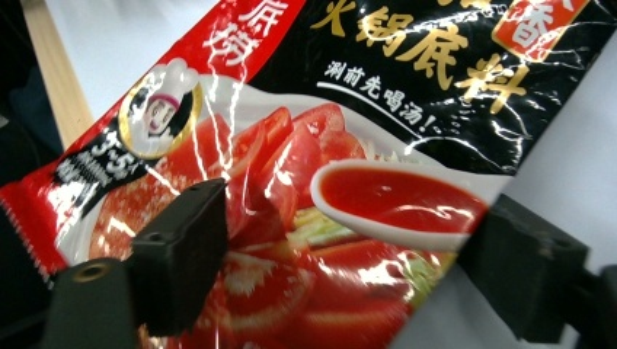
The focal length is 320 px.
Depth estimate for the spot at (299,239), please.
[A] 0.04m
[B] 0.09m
B
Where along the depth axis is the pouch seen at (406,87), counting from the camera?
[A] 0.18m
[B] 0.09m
B
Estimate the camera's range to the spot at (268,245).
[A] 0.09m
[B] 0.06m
A
